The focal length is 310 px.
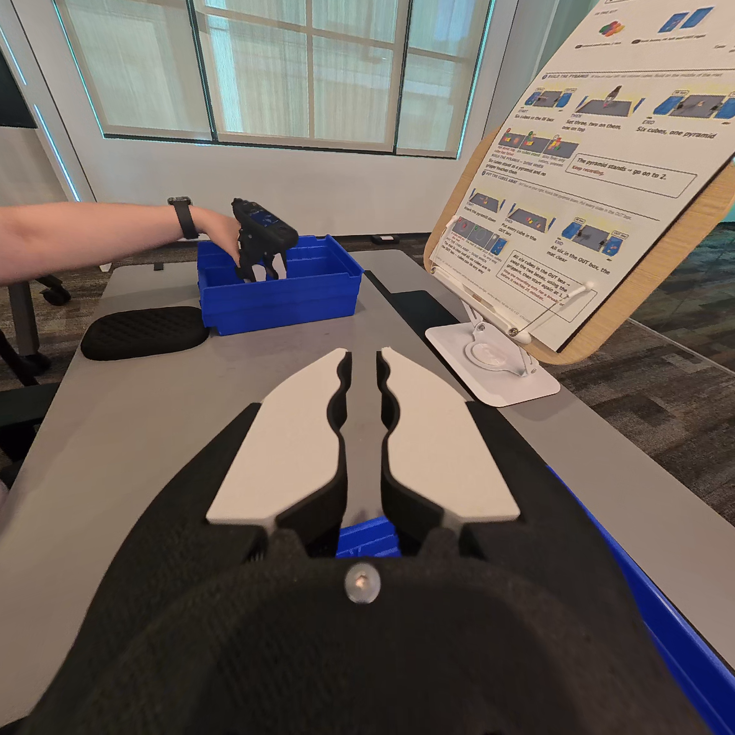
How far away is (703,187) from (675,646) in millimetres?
366

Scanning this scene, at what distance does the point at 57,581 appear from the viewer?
27.3 centimetres

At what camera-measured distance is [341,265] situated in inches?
26.59

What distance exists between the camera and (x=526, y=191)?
1.353 ft

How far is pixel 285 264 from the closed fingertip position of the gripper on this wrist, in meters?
0.545

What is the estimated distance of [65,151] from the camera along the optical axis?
1.968 m

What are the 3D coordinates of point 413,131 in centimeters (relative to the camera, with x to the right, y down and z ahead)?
(42.4, -218.9, 286.0)

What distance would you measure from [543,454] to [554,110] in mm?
451

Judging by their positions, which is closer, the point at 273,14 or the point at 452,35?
the point at 273,14

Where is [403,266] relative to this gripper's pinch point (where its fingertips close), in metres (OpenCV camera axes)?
(0.103, -0.282, 0.735)

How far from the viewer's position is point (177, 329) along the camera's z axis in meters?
0.533

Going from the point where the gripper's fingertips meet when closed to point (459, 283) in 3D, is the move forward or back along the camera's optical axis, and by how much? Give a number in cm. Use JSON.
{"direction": "forward", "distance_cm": 33.7}

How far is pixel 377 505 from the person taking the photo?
1.149ft

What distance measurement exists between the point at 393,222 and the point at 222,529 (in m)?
3.570

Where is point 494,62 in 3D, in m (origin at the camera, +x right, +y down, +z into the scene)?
(1.110, -2.671, 2.705)

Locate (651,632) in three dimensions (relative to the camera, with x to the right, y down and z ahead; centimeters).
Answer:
(20.1, 18.7, 21.8)

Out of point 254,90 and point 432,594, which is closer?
point 432,594

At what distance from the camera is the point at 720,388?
1783 mm

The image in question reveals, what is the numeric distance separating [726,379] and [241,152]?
3.666m

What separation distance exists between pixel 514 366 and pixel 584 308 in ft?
0.743

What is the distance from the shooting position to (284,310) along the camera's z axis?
0.576 m

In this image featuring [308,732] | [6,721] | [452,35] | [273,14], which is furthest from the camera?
[452,35]

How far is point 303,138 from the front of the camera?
257.0 cm

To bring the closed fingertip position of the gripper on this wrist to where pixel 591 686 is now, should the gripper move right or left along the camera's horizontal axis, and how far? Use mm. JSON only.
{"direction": "right", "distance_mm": 30}

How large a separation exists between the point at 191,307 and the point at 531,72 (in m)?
3.420

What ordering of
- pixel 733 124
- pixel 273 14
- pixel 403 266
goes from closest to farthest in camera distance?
pixel 733 124
pixel 403 266
pixel 273 14

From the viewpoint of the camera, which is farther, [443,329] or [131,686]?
[443,329]
